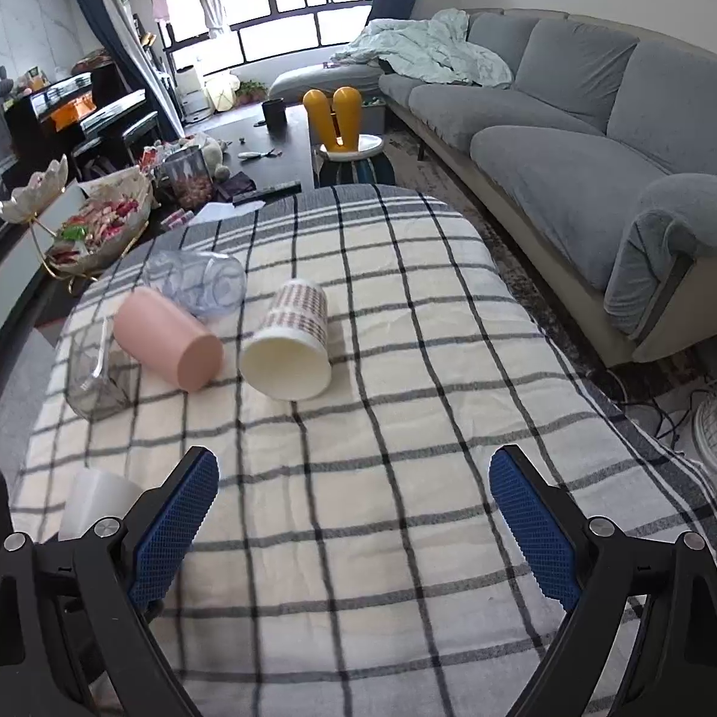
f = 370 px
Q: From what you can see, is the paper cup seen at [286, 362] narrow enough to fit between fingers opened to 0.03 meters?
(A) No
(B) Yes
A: A
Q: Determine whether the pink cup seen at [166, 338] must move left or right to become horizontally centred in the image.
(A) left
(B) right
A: B
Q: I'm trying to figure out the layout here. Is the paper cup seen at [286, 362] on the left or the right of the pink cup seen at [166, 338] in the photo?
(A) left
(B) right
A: B
